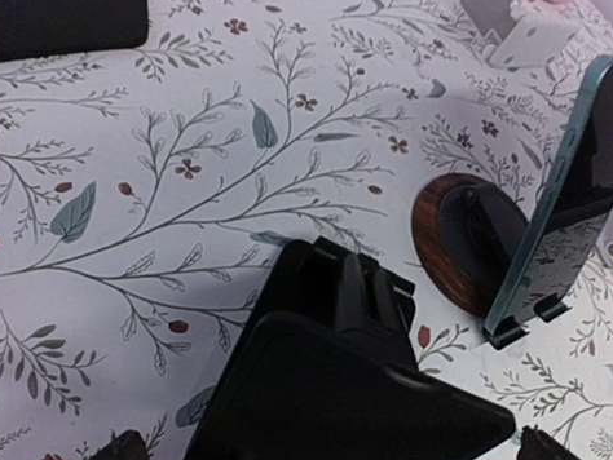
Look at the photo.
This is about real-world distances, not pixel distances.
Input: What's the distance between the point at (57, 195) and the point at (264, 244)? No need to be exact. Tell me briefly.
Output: Approximately 10 centimeters.
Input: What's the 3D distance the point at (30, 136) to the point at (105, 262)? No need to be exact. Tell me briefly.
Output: Just about 8 centimeters.
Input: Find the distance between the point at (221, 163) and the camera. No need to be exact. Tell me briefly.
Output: 22 centimeters from the camera.
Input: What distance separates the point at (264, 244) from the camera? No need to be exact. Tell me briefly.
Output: 21 centimeters, roughly.
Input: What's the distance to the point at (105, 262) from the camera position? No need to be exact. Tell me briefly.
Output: Somewhere near 18 centimeters.
